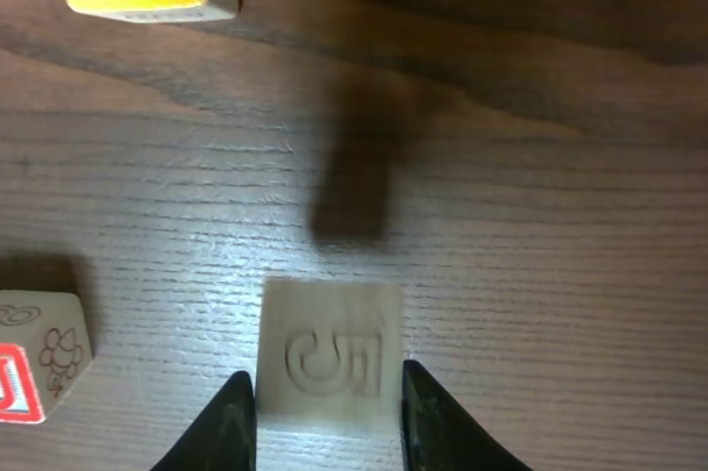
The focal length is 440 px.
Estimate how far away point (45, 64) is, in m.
0.12
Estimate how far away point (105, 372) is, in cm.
16.6
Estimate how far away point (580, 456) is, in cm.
16.7
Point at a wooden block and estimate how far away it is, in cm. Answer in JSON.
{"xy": [10, 354], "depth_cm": 12.8}
